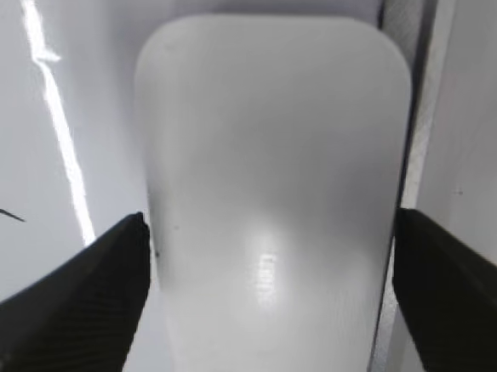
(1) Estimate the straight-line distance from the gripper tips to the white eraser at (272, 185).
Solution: ~0.024 m
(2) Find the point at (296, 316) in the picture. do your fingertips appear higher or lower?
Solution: higher
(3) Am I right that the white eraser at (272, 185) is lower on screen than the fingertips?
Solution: no
